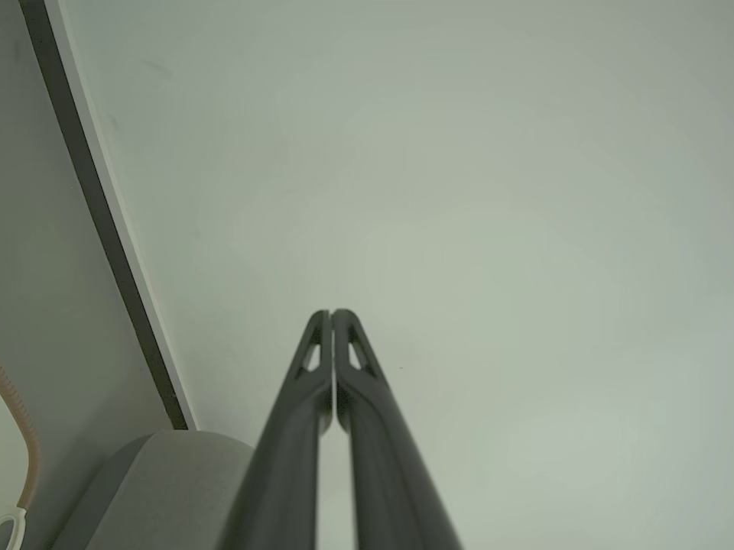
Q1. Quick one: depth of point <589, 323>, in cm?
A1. About 81.2 cm

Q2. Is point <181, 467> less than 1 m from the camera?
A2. Yes

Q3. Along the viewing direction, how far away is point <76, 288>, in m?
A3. About 0.614 m

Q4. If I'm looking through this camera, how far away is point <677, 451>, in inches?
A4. About 39.5 in

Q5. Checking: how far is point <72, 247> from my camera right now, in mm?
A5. About 603 mm

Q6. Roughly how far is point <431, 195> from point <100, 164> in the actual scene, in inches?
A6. About 23.0 in

